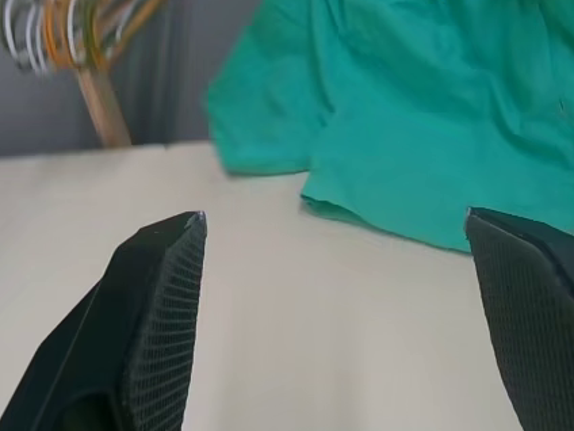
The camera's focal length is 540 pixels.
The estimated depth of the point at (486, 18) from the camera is 0.450 metres.
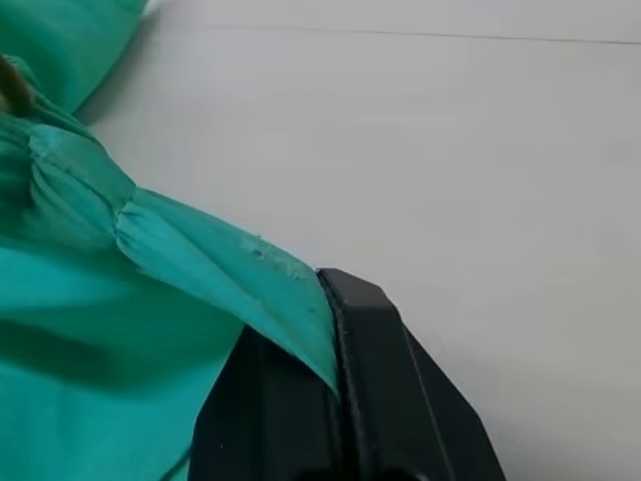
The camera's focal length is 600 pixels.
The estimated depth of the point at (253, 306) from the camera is 0.070 metres.
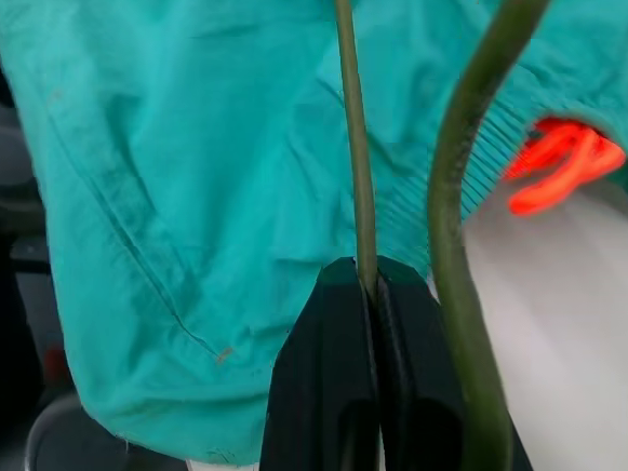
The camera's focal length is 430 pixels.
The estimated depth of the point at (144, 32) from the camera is 0.173 metres.
